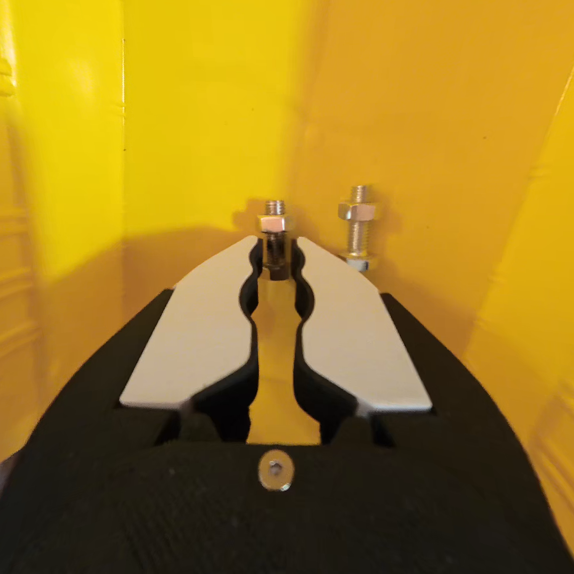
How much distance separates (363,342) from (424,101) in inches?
4.08

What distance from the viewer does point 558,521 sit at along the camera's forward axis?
10.9 centimetres

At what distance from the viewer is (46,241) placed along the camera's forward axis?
0.119 meters

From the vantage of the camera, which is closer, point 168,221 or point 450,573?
point 450,573

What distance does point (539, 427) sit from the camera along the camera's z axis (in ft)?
0.390

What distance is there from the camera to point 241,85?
4.90 inches

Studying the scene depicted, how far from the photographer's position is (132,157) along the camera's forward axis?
5.59 inches

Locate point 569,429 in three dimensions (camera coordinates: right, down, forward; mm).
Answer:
(91, 44, 107)

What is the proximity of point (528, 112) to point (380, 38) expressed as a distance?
0.212ft

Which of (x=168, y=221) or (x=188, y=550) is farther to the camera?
(x=168, y=221)

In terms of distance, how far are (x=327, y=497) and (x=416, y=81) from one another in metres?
0.140

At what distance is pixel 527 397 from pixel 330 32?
161mm

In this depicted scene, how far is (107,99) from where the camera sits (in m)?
0.125

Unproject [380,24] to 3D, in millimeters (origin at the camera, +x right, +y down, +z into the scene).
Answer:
(36, -103, 111)

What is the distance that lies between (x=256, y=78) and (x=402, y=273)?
0.110 m

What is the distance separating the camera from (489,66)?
11.2 cm

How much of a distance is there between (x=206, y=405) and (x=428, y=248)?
0.387 ft

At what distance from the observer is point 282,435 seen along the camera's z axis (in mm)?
196

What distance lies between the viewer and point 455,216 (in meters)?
0.135

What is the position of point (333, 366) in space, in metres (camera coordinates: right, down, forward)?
(0.011, 0.018, 0.076)
